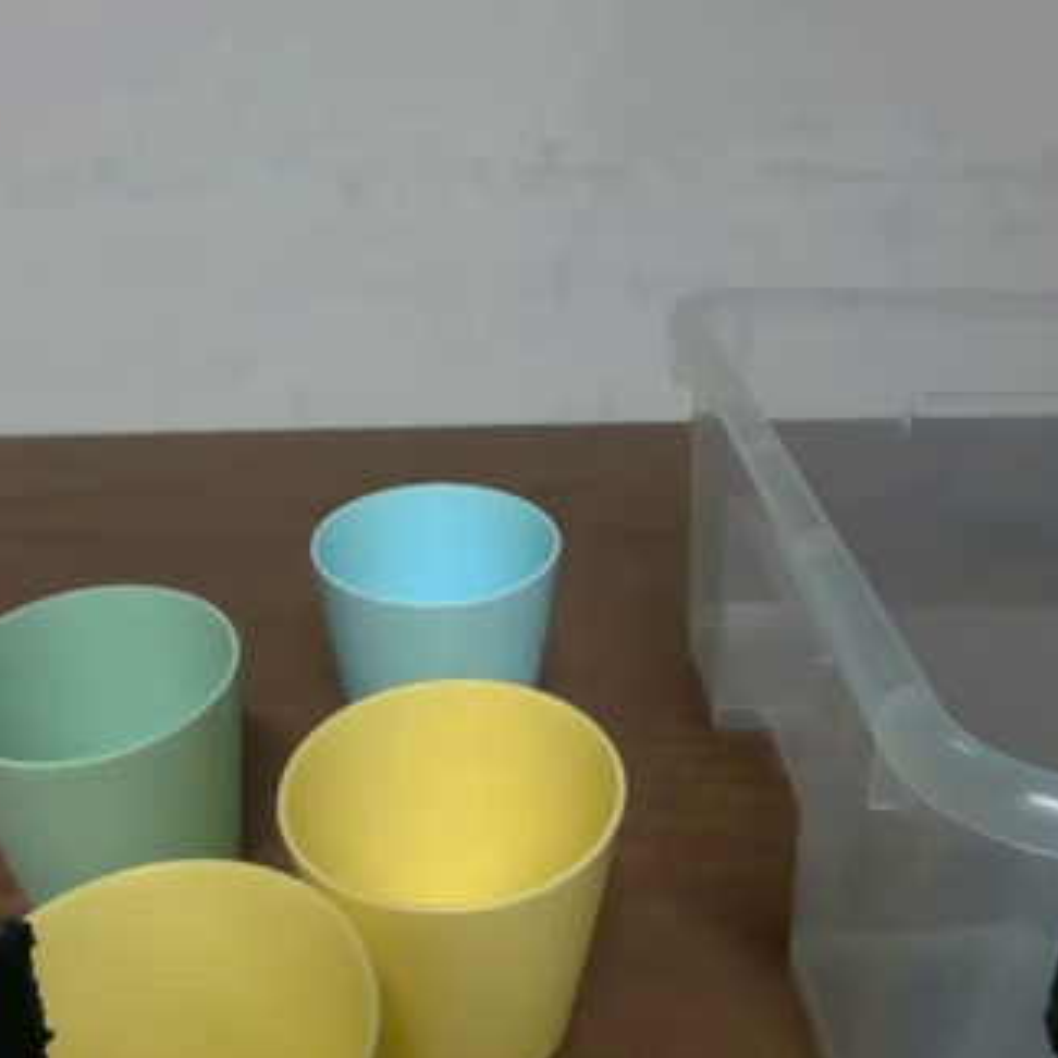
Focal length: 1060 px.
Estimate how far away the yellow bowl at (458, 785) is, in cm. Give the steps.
True size ≈ 9.7 cm
Opposite edges: (408, 688), (551, 1049)
Size in the image = √((551 - 408)² + (1049 - 688)²) = 388 px
Distance = focal length × true size / size in the image = 1060 × 9.7 / 388 = 26.5 cm
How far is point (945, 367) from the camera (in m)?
0.402
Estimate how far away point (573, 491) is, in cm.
54.8
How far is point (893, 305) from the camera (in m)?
0.388
